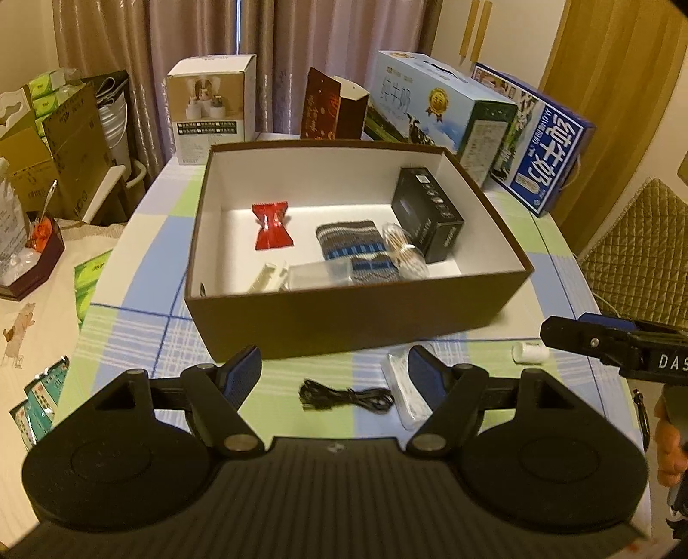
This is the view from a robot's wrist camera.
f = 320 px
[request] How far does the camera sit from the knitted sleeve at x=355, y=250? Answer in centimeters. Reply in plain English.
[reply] I'd say 40.8 cm.
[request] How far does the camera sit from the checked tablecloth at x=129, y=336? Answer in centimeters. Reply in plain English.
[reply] I'd say 31.8 cm.
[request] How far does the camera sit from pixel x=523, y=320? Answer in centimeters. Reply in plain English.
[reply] I'd say 39.9 cm.
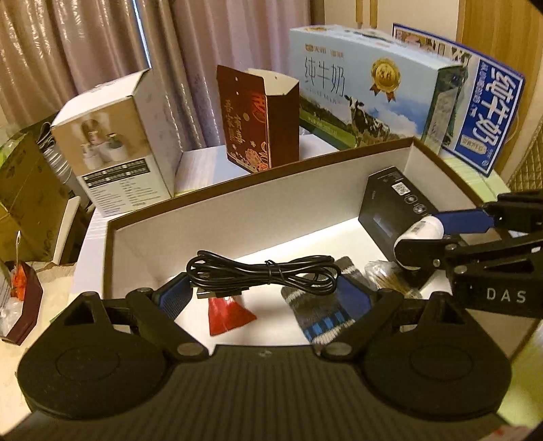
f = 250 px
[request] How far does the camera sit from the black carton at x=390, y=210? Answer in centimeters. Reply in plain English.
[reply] I'd say 24.9 cm.
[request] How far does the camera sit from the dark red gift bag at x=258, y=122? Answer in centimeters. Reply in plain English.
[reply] I'd say 30.9 cm.
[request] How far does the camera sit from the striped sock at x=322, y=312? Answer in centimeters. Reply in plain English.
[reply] I'd say 22.7 cm.
